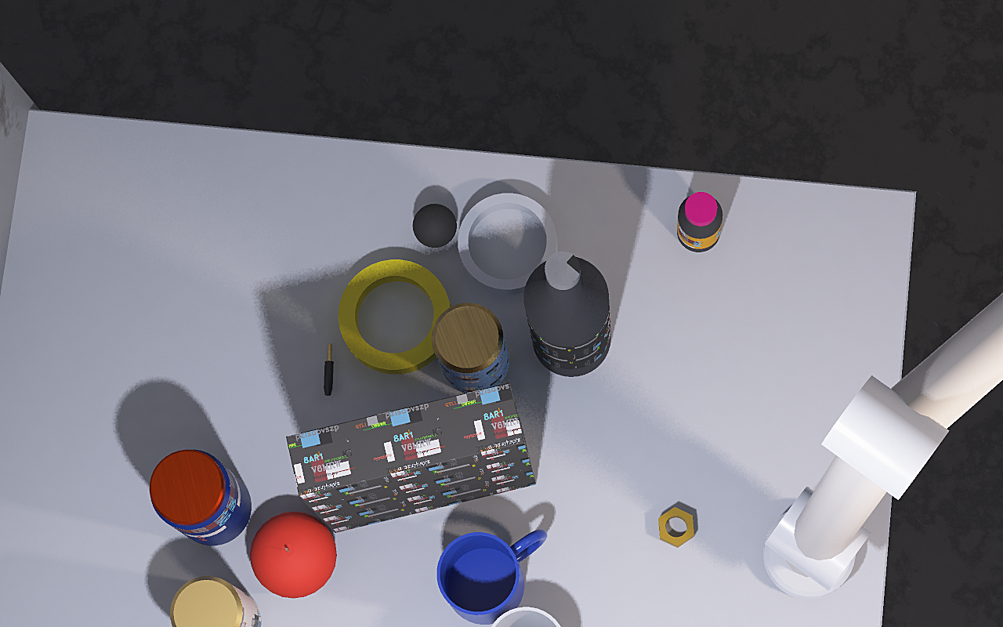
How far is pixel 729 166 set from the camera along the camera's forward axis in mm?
3117

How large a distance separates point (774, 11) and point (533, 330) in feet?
3.47

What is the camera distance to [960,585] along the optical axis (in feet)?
9.82

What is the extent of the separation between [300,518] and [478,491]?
0.17 m

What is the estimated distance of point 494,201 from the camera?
2.39 meters

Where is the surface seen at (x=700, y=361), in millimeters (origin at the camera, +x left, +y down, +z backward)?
(-191, 46, -2367)

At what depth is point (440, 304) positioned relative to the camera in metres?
2.37

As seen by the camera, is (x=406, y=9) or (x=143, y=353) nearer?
(x=143, y=353)

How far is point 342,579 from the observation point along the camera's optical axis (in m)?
2.34

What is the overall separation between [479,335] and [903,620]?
3.137 feet

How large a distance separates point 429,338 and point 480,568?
225mm

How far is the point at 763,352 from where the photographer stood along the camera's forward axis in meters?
2.37

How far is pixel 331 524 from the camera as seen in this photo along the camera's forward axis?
2.29 metres

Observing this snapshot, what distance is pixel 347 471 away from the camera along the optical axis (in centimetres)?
210.1

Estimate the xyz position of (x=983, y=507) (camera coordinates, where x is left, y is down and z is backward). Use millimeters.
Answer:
(-588, 237, -3012)

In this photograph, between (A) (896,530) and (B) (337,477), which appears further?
(A) (896,530)

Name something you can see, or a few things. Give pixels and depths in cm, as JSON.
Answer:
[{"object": "box", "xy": [412, 459], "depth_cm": 210.0}]

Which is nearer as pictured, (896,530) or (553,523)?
(553,523)
